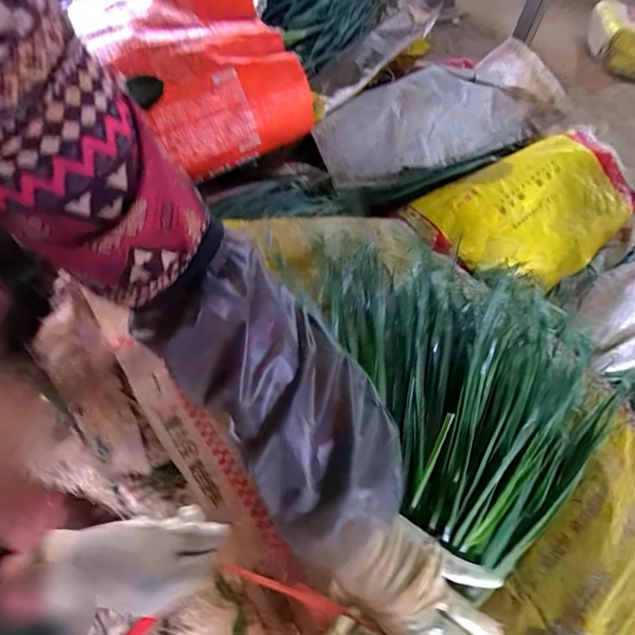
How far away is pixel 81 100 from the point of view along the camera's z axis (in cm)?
16.2

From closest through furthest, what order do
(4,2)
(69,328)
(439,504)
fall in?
(4,2) < (439,504) < (69,328)

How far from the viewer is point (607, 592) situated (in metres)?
0.389

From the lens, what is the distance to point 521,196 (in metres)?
0.753

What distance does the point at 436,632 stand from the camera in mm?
320

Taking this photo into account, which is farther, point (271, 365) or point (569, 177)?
point (569, 177)

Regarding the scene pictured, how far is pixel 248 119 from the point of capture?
607 millimetres

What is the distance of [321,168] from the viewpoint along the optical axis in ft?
2.405

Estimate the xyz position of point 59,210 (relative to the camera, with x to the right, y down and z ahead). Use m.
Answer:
(-0.111, -0.046, 0.171)

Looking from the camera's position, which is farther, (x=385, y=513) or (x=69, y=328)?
(x=69, y=328)

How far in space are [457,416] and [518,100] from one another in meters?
0.886

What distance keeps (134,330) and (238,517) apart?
0.820 ft

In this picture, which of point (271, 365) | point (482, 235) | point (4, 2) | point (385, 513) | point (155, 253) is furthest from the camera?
point (482, 235)

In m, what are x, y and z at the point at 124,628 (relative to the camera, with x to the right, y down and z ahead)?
(-0.428, 0.690, 0.881)

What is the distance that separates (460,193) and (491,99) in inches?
14.56

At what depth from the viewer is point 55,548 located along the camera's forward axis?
292mm

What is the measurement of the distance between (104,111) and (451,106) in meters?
0.861

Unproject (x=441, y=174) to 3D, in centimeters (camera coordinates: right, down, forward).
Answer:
(25.1, -28.9, 80.2)

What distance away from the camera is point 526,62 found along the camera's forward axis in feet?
2.879

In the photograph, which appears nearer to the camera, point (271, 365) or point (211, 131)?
point (271, 365)

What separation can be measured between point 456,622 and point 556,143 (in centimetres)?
87.5

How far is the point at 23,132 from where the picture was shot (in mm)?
152
